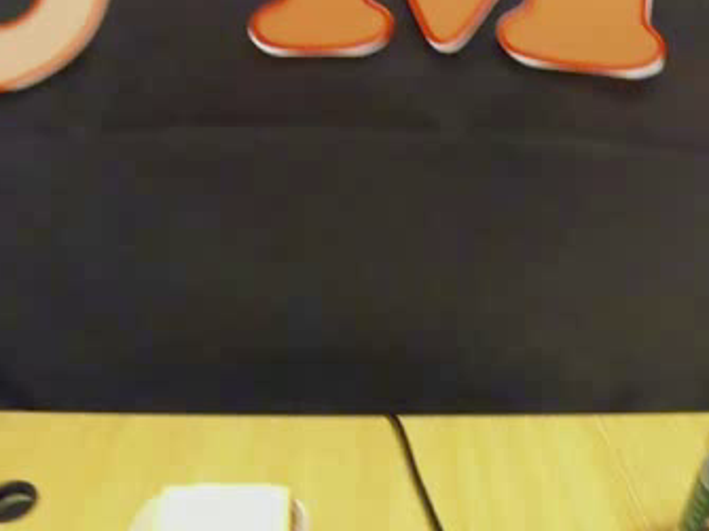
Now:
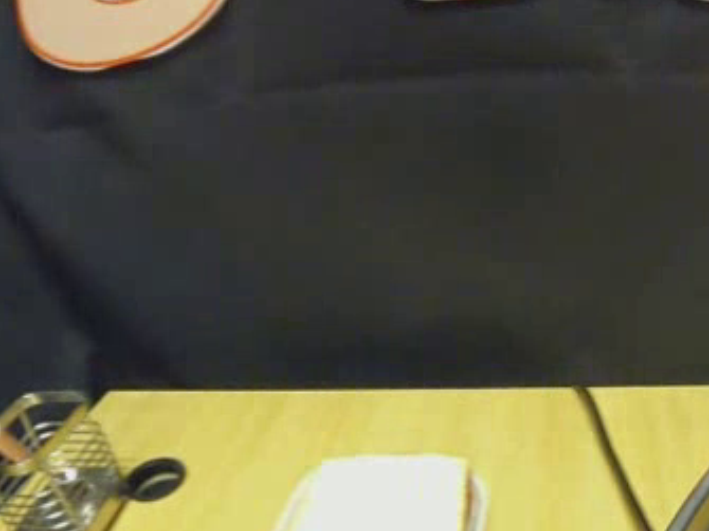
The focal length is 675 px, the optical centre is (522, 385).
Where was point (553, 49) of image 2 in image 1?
[383, 105]
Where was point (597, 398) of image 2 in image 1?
[407, 427]
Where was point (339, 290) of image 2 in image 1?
[169, 321]
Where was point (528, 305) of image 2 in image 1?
[343, 338]
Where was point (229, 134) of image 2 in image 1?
[77, 167]
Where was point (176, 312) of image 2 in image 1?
[16, 336]
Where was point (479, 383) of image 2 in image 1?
[297, 410]
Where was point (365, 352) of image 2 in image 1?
[191, 379]
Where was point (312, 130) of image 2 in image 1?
[154, 167]
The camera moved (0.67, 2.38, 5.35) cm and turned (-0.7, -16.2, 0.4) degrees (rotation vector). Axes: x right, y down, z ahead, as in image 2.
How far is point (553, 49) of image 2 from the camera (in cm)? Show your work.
Same point in image 1: (383, 105)
Lens distortion: too large to triangulate
Depth ≈ 46.6 cm
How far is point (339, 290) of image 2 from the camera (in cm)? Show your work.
Same point in image 1: (169, 321)
Lens distortion: too large to triangulate
Depth ≈ 61.2 cm
